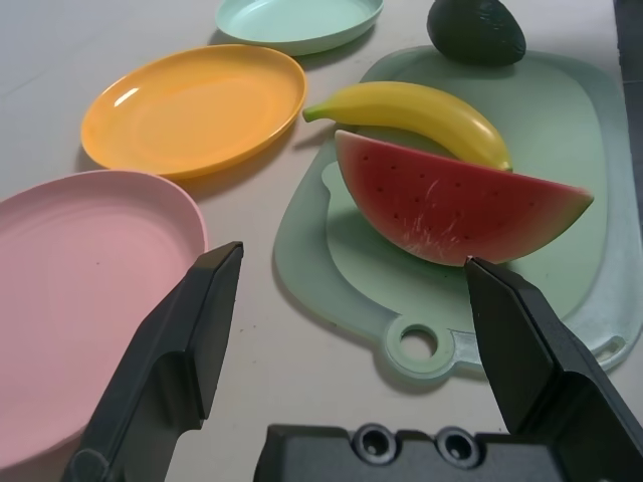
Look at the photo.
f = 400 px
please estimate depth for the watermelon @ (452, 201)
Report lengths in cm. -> 20.2
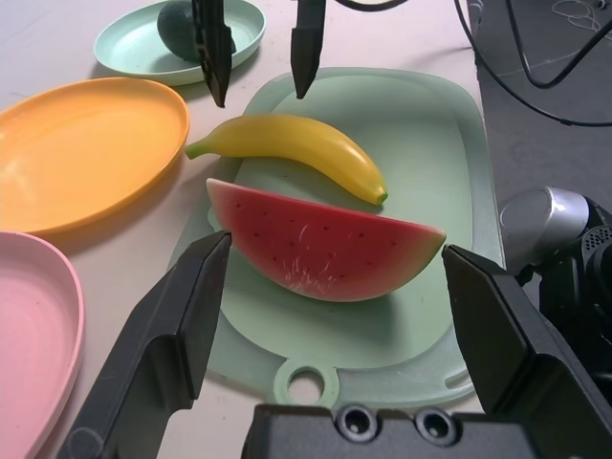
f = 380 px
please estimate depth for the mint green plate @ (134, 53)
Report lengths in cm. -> 45.3
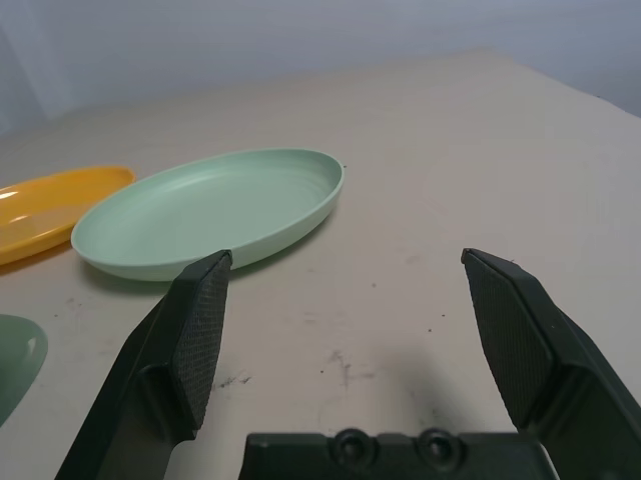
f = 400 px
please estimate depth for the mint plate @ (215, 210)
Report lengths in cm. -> 32.2
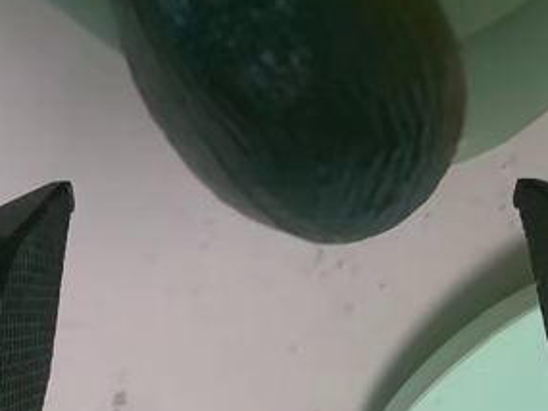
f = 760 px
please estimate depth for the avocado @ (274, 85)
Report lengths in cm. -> 13.5
